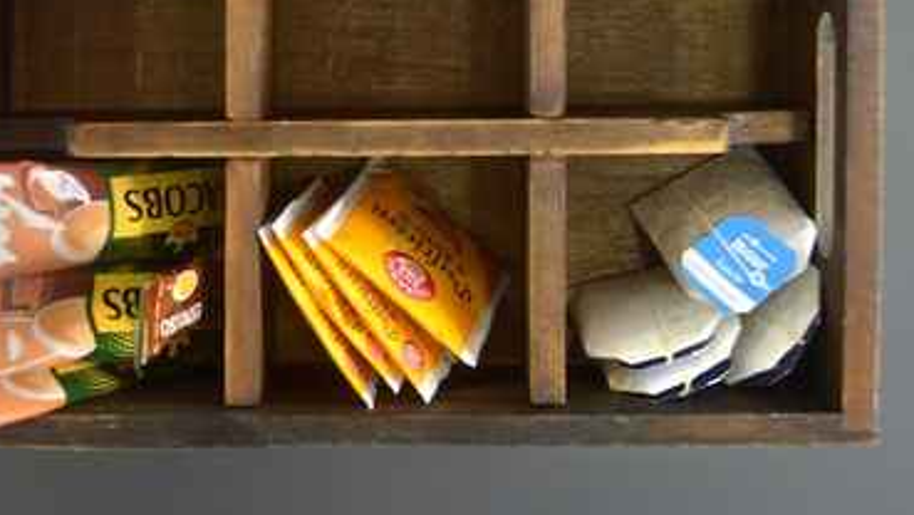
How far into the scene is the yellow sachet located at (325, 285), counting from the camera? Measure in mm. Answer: 679 millimeters
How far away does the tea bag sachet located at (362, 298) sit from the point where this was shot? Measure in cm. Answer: 68.1 centimeters
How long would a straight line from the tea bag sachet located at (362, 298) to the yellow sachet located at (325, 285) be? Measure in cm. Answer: 1.4 centimeters
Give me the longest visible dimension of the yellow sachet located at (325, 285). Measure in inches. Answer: 3.0 inches
